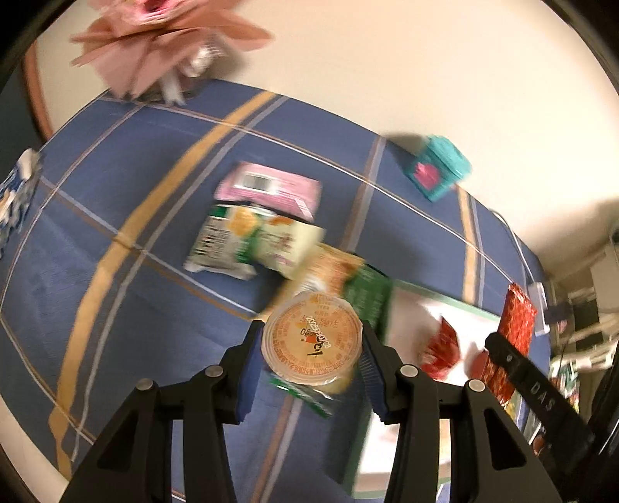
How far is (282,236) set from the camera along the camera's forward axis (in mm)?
222

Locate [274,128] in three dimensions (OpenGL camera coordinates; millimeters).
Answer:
(-53, 211, -320)

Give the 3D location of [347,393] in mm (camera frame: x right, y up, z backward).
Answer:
(38, -124, -207)

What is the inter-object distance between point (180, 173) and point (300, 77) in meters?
0.29

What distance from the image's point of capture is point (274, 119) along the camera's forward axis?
1.084 ft

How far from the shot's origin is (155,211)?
22.3 cm

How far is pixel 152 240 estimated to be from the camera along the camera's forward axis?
0.21 metres

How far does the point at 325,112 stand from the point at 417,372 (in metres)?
0.44

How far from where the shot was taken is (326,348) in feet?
0.31

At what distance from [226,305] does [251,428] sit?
0.12 m

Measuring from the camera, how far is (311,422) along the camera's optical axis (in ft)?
0.61

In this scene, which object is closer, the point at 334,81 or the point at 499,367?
the point at 499,367

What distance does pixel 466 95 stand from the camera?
25.9 cm

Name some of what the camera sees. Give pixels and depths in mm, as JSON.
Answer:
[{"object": "white tray", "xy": [437, 310], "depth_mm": 266}, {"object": "pink packet", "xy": [271, 188], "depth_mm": 233}, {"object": "orange lid", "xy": [312, 341], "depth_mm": 98}, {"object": "green-white packet", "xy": [252, 240], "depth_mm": 205}, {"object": "orange-green packet", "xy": [344, 279], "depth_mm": 217}]

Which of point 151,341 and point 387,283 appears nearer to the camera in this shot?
point 151,341

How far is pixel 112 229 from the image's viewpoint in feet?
0.65

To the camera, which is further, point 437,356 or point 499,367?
point 437,356

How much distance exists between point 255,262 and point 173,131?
25.1 centimetres
